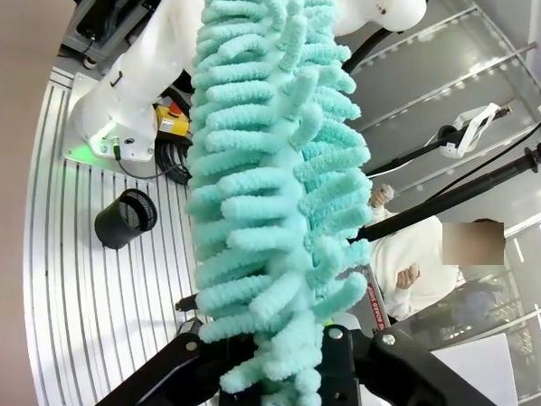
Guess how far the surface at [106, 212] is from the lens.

0.54 m.

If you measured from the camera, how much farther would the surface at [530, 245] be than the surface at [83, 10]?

0.23 m.

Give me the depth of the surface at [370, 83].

2.34 m.

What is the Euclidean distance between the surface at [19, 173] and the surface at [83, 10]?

1.60 m.

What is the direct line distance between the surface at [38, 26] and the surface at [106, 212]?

0.41 m.

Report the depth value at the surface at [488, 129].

1.84 m.

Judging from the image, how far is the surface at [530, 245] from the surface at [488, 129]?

0.82 m.

